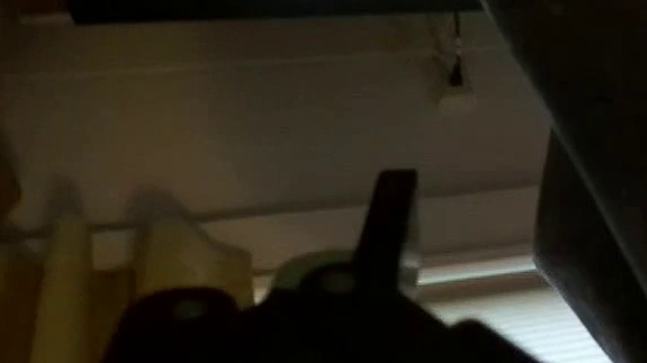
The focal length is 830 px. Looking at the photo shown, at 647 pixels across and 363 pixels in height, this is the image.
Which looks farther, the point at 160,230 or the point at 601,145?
the point at 160,230

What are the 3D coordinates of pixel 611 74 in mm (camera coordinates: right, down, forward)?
(106, -39, 291)

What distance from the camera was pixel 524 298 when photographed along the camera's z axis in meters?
1.48

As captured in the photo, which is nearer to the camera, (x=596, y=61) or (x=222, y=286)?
(x=596, y=61)

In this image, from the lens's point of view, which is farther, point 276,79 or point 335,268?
point 276,79

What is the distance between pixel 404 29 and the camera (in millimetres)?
1898

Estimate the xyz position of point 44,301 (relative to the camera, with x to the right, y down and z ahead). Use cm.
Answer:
(-38.8, 16.8, 130.3)

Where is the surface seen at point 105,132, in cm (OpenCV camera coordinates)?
(-41.2, -10.0, 171.2)

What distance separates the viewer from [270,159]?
1674 millimetres

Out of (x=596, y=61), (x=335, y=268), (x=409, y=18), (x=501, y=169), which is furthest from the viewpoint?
(x=409, y=18)

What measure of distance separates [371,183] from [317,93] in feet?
0.85

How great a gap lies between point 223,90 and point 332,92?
0.732 ft

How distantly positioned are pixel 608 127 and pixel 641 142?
14mm

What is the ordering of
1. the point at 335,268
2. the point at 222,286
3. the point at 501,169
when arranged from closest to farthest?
the point at 335,268 → the point at 222,286 → the point at 501,169

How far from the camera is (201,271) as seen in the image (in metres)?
1.36

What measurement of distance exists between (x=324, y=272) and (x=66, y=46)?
184.0 cm

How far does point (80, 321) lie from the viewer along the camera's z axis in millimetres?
1287

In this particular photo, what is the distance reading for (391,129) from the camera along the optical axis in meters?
1.72

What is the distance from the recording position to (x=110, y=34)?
1.88 meters

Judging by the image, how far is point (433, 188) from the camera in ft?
5.35

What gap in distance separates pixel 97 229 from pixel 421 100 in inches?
27.02

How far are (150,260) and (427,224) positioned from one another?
0.51 meters

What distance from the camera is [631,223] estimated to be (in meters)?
0.29
